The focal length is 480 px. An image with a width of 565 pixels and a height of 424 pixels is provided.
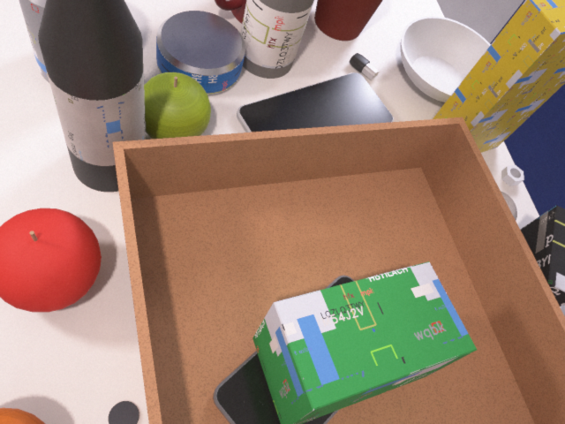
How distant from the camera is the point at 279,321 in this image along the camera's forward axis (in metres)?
0.29

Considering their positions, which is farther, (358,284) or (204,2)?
(204,2)

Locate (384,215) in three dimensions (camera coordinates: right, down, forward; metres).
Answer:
(0.096, 0.004, 0.448)

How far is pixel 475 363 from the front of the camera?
0.40 meters

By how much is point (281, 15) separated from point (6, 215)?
0.937 feet

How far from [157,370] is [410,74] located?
15.30 inches

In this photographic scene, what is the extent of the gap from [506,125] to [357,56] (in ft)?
0.57

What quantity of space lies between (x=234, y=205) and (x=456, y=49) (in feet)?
1.15

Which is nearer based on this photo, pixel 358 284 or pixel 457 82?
pixel 358 284

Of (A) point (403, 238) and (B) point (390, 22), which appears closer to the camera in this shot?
(A) point (403, 238)

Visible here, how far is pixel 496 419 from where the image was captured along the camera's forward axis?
1.247 feet

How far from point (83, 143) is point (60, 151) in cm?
8.0

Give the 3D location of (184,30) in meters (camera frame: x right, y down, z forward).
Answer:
(-0.093, -0.174, 0.457)

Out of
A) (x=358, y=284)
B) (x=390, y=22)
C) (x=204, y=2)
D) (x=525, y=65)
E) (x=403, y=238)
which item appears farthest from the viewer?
(x=390, y=22)

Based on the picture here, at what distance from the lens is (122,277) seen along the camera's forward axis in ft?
1.21

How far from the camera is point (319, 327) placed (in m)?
0.29

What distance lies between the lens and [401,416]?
14.32 inches

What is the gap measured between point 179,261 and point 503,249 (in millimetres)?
266

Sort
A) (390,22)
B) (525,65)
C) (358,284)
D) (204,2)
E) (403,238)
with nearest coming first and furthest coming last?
1. (358,284)
2. (525,65)
3. (403,238)
4. (204,2)
5. (390,22)

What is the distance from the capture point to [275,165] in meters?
0.41

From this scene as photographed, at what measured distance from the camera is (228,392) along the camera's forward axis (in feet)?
1.10

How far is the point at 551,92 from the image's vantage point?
448 mm

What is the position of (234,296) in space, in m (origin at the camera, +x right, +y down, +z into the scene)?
(-0.038, 0.067, 0.378)
